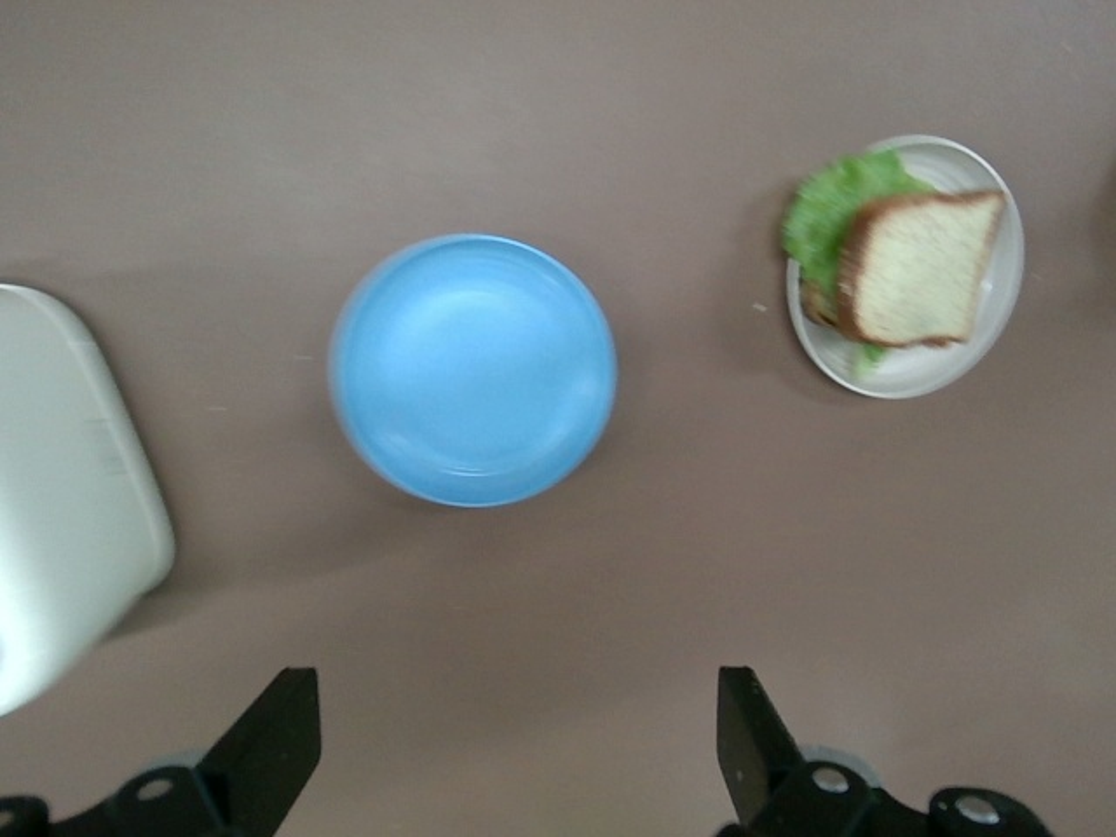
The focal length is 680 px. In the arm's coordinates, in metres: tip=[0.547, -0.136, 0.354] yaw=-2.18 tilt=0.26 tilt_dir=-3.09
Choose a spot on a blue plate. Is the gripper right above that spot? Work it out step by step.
Blue plate: at (475, 358)
Spot straight below the gripper: (470, 374)
Offset right in the picture ≈ 0.004 m
Offset up in the picture ≈ 0.011 m
Picture right, in the arm's axes = (cos(yaw), sin(yaw)) = (cos(-2.18), sin(-2.18)) = (-0.572, -0.820)
Picture up, in the arm's axes = (-sin(yaw), cos(yaw)) = (0.820, -0.572)
Move = offset right * picture right + offset up * picture up = 0.004 * (-0.572, -0.820) + 0.011 * (0.820, -0.572) = (0.007, -0.010) m
Goal = tip + move = (0.547, -0.136) + (0.007, -0.010) = (0.554, -0.146) m
Length of the move = sqrt(0.007^2 + (-0.010)^2) = 0.012 m
Lined up (within 0.02 m)? 0.012 < 0.02, so yes
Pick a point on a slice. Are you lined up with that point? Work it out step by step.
Slice: at (916, 251)
Spot straight below the gripper: (470, 374)
Offset right in the picture ≈ 0.316 m
Offset up in the picture ≈ 0.083 m
Picture right, in the arm's axes = (cos(yaw), sin(yaw)) = (cos(-2.18), sin(-2.18)) = (-0.572, -0.820)
Picture up, in the arm's axes = (-sin(yaw), cos(yaw)) = (0.820, -0.572)
Move = offset right * picture right + offset up * picture up = 0.316 * (-0.572, -0.820) + 0.083 * (0.820, -0.572) = (-0.113, -0.307) m
Goal = tip + move = (0.547, -0.136) + (-0.113, -0.307) = (0.434, -0.443) m
Length of the move = sqrt((-0.113)^2 + (-0.307)^2) = 0.327 m
Lined up (within 0.02 m)? 0.327 >= 0.02, so no
